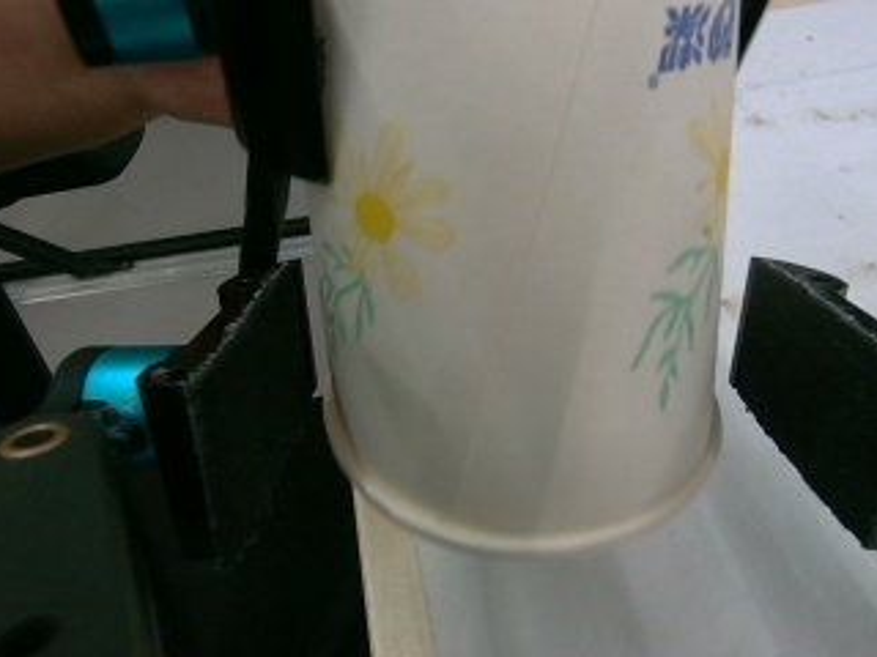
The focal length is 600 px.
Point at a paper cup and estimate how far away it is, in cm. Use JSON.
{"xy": [519, 212], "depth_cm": 6.8}
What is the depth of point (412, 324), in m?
0.077
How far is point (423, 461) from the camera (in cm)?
8.5
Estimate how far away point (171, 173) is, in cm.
166.8
